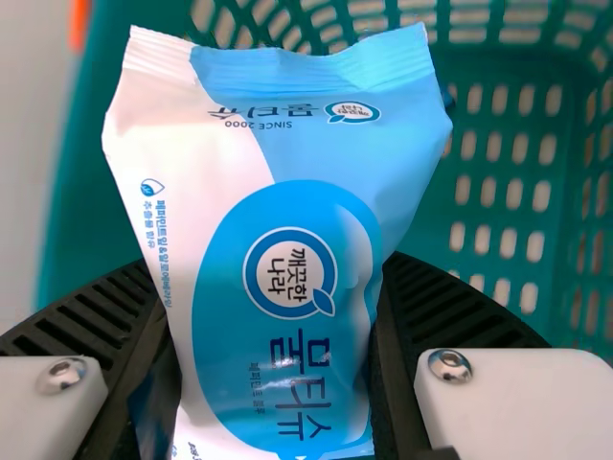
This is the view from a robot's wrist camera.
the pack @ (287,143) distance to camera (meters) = 0.079
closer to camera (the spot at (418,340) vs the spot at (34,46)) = spot at (418,340)
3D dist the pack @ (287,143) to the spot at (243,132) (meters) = 0.009
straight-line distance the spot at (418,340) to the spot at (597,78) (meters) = 0.248
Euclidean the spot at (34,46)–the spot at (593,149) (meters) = 0.370
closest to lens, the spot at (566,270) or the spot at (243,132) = spot at (243,132)
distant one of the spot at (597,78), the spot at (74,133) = spot at (597,78)
